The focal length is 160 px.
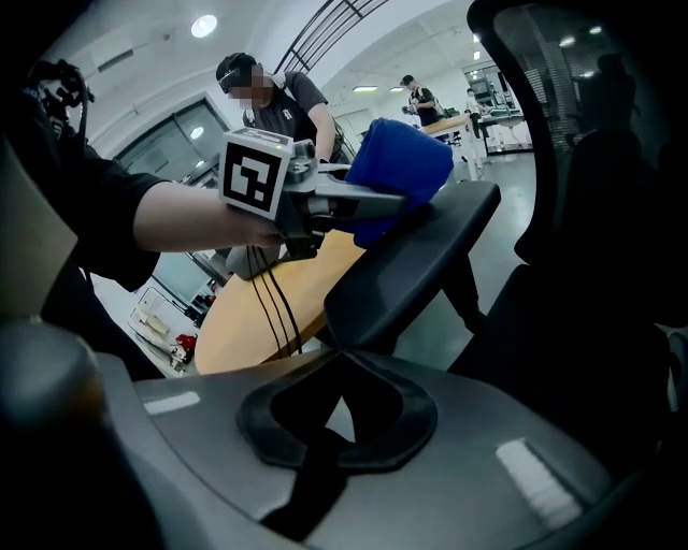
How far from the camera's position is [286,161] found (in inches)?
4.06

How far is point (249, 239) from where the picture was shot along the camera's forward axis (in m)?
0.17

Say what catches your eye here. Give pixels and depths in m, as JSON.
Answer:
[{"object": "cloth", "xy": [398, 161], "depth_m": 0.132}]

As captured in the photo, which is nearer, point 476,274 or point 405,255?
point 405,255

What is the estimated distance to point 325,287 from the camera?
291mm

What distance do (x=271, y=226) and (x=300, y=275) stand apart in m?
0.23

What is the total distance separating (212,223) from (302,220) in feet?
0.32

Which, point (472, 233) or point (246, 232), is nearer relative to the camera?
point (472, 233)

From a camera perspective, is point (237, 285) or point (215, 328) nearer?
point (215, 328)

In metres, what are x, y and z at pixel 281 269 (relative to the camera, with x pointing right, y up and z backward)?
(-0.190, -0.002, -0.473)

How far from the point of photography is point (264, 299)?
0.39 meters

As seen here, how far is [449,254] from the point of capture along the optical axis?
0.385 feet

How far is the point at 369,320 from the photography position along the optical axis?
11.3 cm

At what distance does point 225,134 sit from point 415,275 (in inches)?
7.19

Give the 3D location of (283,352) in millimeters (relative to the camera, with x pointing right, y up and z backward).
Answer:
(-98, -137, -237)

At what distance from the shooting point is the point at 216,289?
331.9cm

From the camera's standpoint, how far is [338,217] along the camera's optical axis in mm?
157

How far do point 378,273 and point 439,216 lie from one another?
0.09 meters
